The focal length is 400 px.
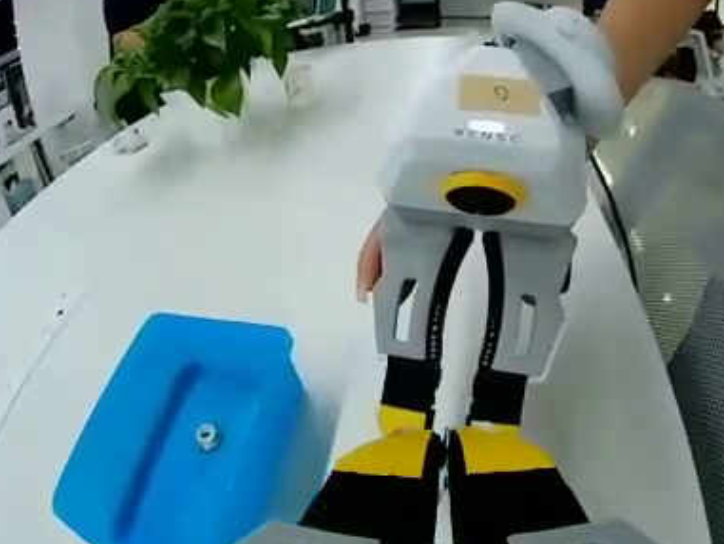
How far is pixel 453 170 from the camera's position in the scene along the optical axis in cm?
11.7

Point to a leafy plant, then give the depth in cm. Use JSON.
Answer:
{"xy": [206, 40], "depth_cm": 50.3}

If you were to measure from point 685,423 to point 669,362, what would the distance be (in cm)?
5.9

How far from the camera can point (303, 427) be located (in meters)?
0.243

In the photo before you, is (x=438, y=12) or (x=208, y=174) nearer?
(x=208, y=174)

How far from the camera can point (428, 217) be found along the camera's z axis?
16.7 centimetres

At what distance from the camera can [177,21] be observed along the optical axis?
53.2 centimetres

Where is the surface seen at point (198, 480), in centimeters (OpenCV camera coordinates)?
(-10.9, 13.0, 21.6)

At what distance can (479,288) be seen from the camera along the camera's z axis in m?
0.312

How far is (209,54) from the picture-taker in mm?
549

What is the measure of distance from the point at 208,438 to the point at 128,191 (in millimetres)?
552

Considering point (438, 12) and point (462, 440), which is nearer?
point (462, 440)

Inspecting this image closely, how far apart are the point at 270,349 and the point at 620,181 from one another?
0.381 meters

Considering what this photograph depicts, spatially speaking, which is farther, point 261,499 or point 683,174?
point 683,174

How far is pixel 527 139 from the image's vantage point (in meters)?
0.106

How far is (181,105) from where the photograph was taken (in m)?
1.123

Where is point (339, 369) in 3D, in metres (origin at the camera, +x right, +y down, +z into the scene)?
(-0.017, 0.068, 0.274)

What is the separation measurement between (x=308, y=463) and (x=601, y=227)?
33.7 centimetres
